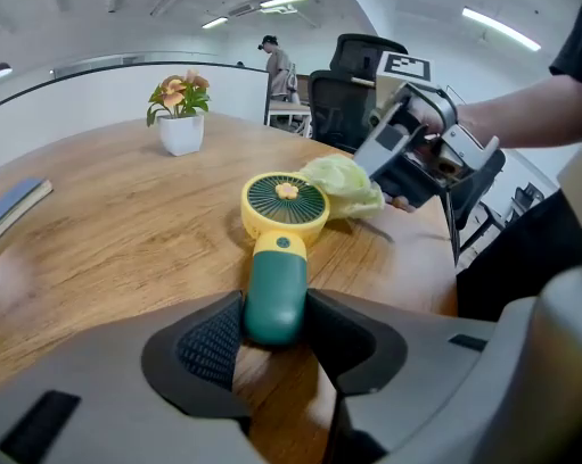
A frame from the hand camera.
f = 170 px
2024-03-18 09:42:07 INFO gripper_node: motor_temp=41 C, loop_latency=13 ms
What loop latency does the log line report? The log line reports a loop latency of 13 ms.
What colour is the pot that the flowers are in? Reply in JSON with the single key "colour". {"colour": "white"}
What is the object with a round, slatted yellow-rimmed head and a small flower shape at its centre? It is a small handheld fan.
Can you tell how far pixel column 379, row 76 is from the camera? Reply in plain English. Around 13.4 cm.
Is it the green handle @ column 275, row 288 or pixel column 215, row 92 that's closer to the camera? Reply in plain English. It's the green handle @ column 275, row 288.
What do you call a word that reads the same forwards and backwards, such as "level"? A palindrome
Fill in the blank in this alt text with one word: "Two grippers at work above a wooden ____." Table
